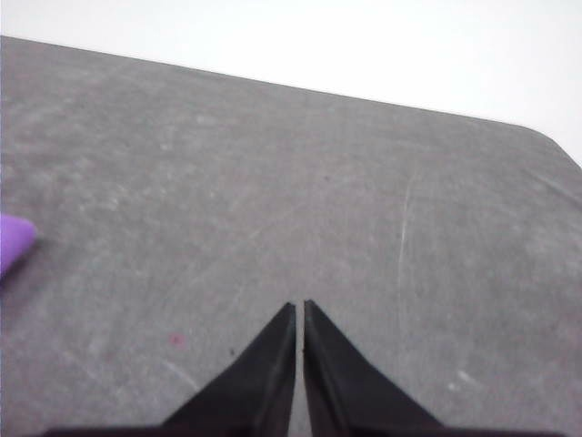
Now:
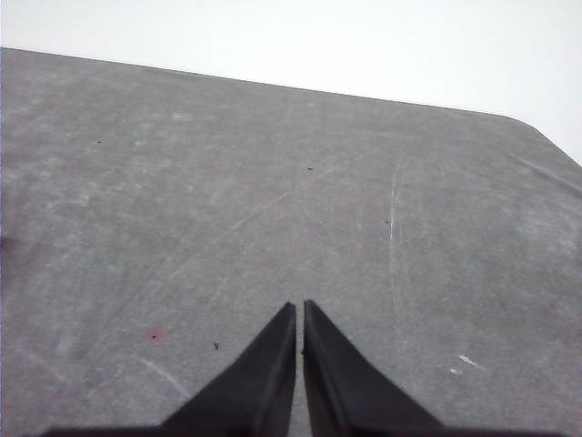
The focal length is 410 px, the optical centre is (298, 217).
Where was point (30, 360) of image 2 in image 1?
[65, 358]
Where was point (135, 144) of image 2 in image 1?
[162, 148]
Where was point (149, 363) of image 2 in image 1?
[171, 365]
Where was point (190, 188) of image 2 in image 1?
[212, 194]
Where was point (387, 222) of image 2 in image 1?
[398, 236]
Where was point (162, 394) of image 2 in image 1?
[182, 395]
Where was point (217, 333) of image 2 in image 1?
[233, 340]
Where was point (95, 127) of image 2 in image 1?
[124, 129]
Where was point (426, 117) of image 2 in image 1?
[445, 126]
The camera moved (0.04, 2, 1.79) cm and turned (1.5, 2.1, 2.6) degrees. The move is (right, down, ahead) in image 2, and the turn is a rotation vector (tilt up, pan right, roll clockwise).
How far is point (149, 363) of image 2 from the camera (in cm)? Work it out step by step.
Same point in image 1: (171, 365)
Lens distortion: small
Without the rotation = (171, 365) rotated by (-1.5, -2.1, -2.6) degrees = (160, 385)
Parallax in y = 385 - 363 = 22 px
Pixels from centre = 385 - 217 = 168 px
Depth = (focal length × move down - pixels from centre × move ahead) / parallax = (410 × 2 - 168 × 1.79) / 22 = (820 - 300.72) / 22 = 519.28 / 22 = 23.6 cm
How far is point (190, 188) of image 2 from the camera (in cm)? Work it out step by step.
Same point in image 1: (212, 194)
Lens distortion: small
Without the rotation = (212, 194) rotated by (-1.5, -2.1, -2.6) degrees = (196, 209)
Parallax in y = 209 - 188 = 21 px
Pixels from centre = 209 - 217 = -8 px
Depth = (focal length × move down - pixels from centre × move ahead) / parallax = (410 × 2 - (-8) × 1.79) / 21 = (820 - (-14.32)) / 21 = 834.32 / 21 = 39.7 cm
